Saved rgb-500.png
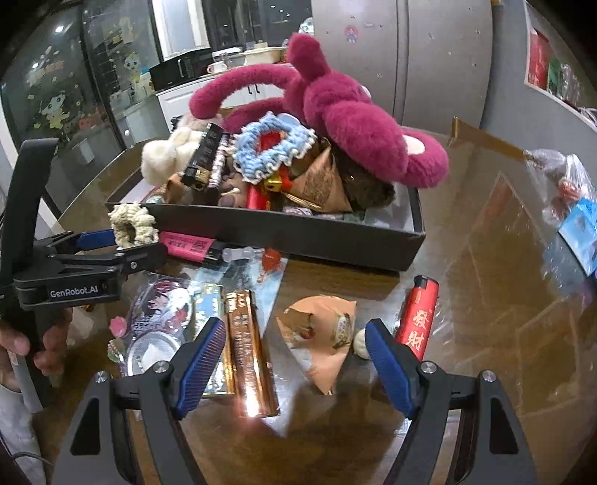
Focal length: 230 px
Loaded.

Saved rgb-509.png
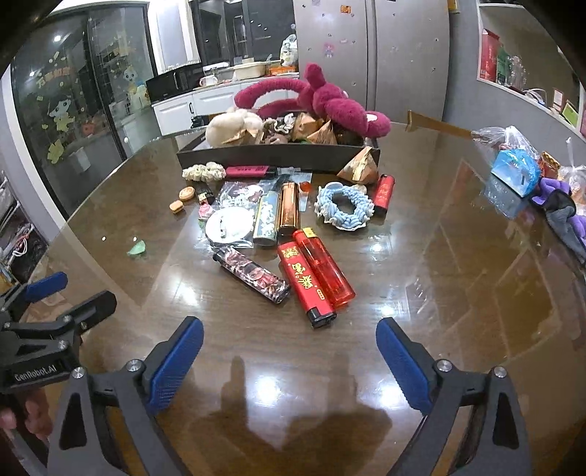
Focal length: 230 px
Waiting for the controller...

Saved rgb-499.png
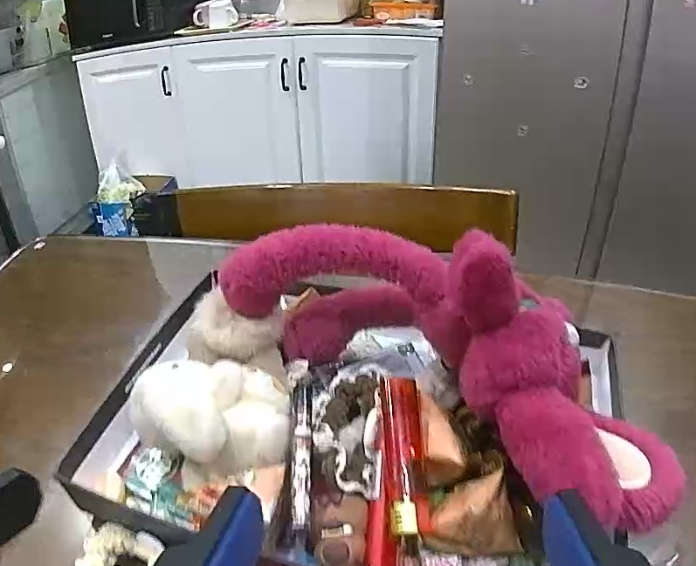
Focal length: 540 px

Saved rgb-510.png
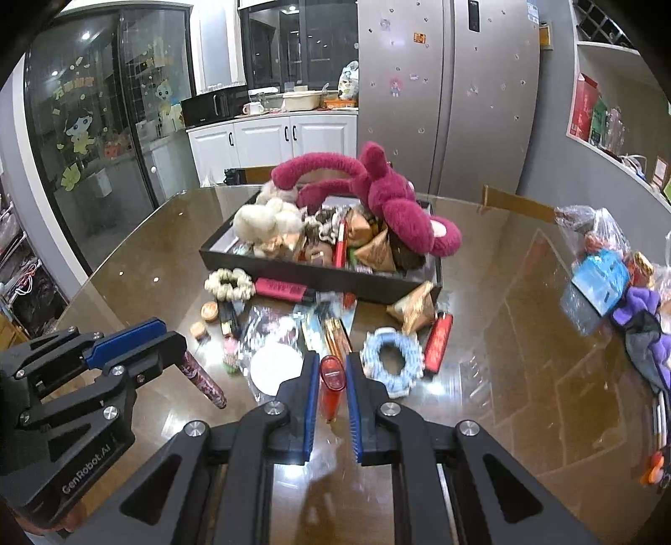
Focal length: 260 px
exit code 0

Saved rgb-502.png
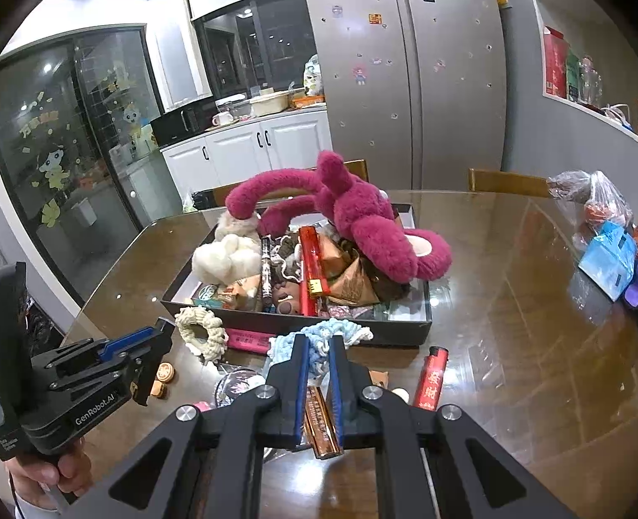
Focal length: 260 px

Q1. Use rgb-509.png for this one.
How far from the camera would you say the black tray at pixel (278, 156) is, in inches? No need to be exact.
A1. Around 12 in

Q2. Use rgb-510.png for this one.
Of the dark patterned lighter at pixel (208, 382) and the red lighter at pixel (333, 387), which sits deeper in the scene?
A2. The dark patterned lighter

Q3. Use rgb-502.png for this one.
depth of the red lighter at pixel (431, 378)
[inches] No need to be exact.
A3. Around 8 in

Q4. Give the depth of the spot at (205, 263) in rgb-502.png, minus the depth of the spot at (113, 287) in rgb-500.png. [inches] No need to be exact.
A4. 7 in

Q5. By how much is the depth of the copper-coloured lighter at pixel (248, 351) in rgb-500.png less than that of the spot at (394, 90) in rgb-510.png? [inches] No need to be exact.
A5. 30 in

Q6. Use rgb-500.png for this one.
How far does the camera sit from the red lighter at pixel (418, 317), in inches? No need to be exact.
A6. Around 5 in

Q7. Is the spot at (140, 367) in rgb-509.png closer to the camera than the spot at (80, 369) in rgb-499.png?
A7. Yes

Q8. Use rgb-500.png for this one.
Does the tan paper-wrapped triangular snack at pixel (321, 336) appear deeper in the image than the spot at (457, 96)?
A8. No

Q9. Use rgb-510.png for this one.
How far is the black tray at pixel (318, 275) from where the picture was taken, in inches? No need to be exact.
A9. Around 12 in

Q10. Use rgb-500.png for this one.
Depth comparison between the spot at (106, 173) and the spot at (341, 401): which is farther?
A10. The spot at (106, 173)

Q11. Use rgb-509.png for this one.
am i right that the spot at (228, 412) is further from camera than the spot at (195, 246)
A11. No

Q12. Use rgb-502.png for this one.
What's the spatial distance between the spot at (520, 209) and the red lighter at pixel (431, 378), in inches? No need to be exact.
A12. Around 16 in

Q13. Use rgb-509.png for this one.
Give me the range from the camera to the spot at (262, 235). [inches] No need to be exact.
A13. Around 8 in

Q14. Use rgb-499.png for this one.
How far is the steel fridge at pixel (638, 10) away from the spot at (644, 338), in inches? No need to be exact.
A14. Around 35 in

